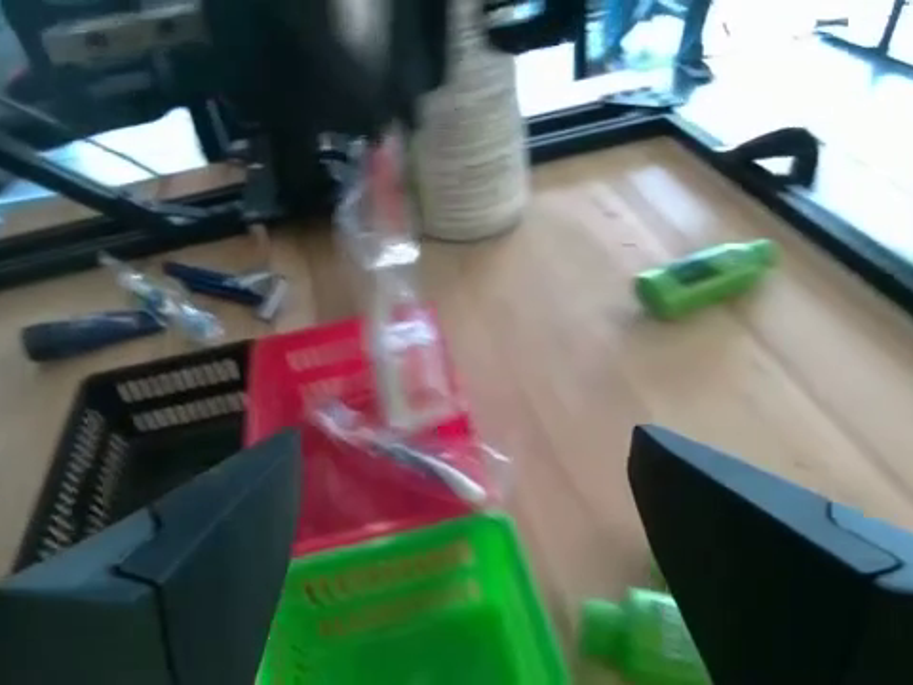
Input: left/right + up/down from the gripper's centerline to the red basket @ (371, 497)
[cm] Digits only. Count right and up as positive.
Output: [-3.8, -14.7]
Input: how far forward along the gripper's axis is the red basket @ (371, 497) relative to the finger tips
[cm] Digits only.
Output: 19.6
